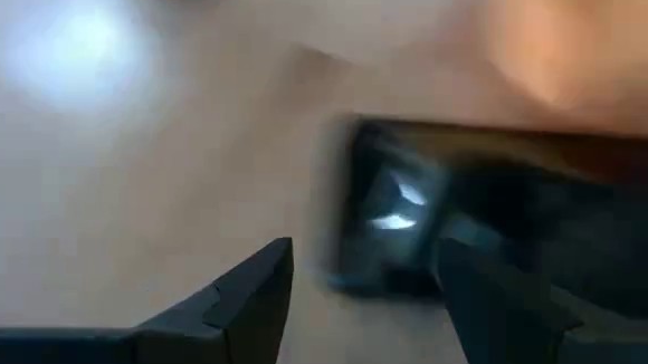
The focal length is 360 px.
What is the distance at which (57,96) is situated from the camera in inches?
7.29

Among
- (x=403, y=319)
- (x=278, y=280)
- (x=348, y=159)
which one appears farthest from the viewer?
(x=348, y=159)

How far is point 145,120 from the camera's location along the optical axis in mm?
178

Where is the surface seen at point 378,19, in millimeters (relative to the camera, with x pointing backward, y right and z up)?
(-208, 31, 93)

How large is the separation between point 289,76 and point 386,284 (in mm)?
115

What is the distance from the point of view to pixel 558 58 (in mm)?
193

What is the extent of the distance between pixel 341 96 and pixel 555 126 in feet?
0.349

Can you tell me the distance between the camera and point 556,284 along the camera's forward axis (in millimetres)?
137

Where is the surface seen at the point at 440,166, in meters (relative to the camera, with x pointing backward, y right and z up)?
(-0.161, 0.052, 0.007)

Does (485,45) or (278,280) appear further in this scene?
(485,45)

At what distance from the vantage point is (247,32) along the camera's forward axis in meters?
0.204

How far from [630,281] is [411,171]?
95 mm

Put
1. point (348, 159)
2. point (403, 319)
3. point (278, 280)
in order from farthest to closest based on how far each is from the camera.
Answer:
point (348, 159), point (403, 319), point (278, 280)

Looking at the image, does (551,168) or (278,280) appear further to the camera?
(551,168)

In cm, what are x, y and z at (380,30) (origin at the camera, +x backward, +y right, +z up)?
(-20.4, 3.2, 8.5)

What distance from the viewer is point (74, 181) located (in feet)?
0.532

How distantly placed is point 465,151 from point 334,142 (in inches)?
2.37

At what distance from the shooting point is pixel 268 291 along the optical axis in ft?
0.262

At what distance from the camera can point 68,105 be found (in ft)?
0.598

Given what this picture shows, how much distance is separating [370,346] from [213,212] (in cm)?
8.3

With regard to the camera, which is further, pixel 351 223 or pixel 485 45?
pixel 485 45

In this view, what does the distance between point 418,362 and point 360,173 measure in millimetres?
79

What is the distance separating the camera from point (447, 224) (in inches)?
5.82
